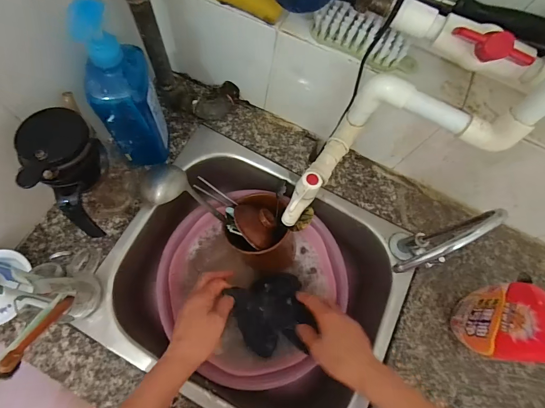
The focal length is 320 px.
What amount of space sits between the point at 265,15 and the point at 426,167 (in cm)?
34.9

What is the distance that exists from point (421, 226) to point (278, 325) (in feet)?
0.93

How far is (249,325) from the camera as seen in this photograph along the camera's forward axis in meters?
0.54

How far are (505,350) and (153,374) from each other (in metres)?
0.40

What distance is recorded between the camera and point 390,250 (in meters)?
0.53

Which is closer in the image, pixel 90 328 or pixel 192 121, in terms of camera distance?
pixel 90 328

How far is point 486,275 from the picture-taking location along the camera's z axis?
539 mm

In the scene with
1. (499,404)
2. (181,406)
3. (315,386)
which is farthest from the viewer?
(315,386)

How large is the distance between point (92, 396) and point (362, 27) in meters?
0.58

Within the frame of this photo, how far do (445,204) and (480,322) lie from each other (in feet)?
0.65

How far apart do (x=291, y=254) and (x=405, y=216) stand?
0.20 meters

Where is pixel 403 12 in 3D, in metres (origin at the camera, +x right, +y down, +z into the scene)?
(0.135, -0.200, 0.335)

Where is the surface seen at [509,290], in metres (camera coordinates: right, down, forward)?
(0.300, 0.108, 0.440)

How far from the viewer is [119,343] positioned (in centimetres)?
44.1

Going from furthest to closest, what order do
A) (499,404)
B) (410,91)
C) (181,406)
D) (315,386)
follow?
1. (315,386)
2. (499,404)
3. (181,406)
4. (410,91)

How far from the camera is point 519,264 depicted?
552mm

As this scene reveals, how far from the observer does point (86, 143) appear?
0.34 metres

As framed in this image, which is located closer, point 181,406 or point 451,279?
point 181,406

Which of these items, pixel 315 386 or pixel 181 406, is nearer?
pixel 181 406

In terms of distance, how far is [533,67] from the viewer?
1.119 ft

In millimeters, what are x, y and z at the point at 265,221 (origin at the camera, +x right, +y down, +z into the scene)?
(-12, 27, 519)

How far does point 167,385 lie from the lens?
0.36 meters

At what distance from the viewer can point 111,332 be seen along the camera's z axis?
17.45 inches
